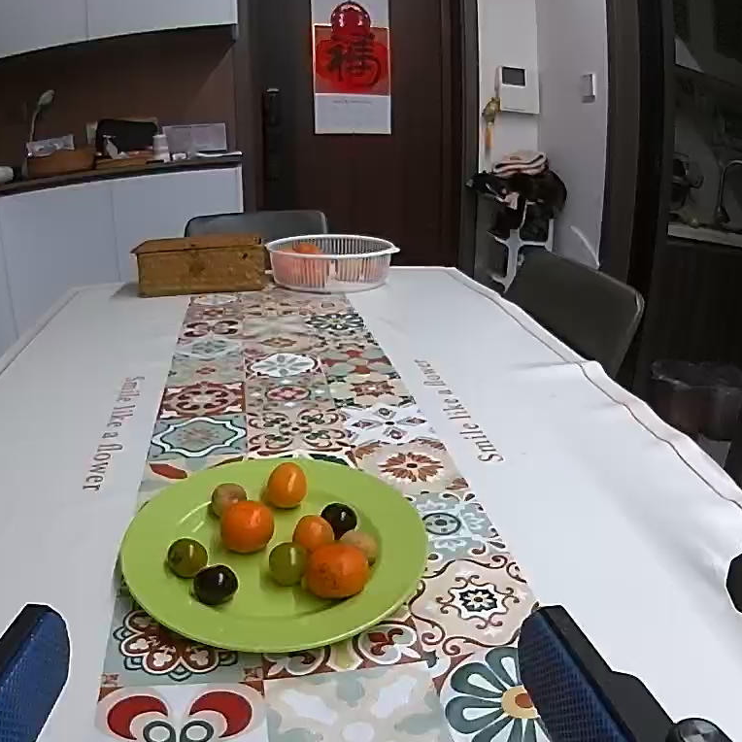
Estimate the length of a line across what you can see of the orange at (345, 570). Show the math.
Actual size ≈ 4.0 cm
Edge pixels: (306, 570), (368, 570)
Size in the image = 368 − 306 = 62 px
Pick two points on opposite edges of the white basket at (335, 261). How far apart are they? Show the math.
Actual size ≈ 23.2 cm
Edge pixels: (271, 263), (389, 263)
Size in the image = 389 − 271 = 118 px
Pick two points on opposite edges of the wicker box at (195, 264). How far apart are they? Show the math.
Actual size ≈ 24.9 cm
Edge pixels: (138, 268), (264, 260)
Size in the image = √((264 − 138)² + (268 − 260)²) = 126 px
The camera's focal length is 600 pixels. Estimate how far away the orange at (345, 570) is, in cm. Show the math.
Depth = focal length × actual size / size in the image = 600 × 4.0 / 62 = 38.7 cm
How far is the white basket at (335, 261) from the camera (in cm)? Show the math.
Depth = focal length × actual size / size in the image = 600 × 23.2 / 118 = 118.0 cm
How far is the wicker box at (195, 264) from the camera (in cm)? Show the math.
Depth = focal length × actual size / size in the image = 600 × 24.9 / 126 = 118.6 cm
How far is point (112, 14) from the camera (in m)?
1.55
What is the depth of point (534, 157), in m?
2.03
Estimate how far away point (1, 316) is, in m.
1.89
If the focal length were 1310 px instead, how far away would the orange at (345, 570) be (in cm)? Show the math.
Depth = focal length × actual size / size in the image = 1310 × 4.0 / 62 = 84.5 cm
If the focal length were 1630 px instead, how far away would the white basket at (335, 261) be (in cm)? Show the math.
Depth = focal length × actual size / size in the image = 1630 × 23.2 / 118 = 320.5 cm
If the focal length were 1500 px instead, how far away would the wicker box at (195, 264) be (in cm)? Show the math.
Depth = focal length × actual size / size in the image = 1500 × 24.9 / 126 = 296.4 cm
